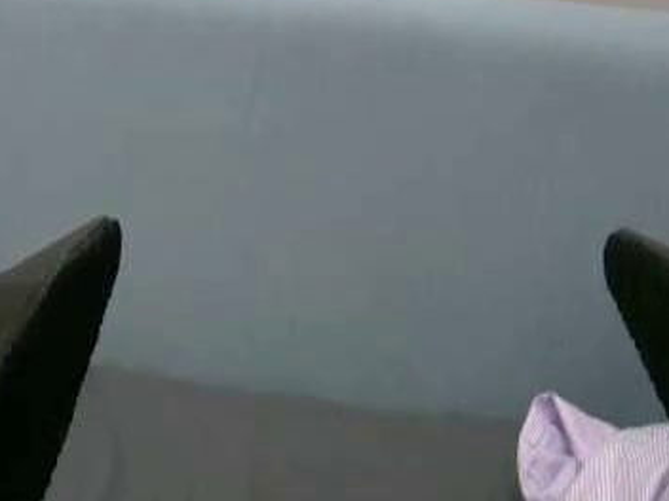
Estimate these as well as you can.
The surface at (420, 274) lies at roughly 66 cm from the camera.
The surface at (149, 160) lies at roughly 64 cm from the camera.
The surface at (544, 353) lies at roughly 68 cm from the camera.
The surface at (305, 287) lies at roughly 67 cm from the camera.
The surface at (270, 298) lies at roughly 67 cm from the camera.
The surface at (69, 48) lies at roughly 62 cm from the camera.
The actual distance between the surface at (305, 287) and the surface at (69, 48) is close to 31 cm.
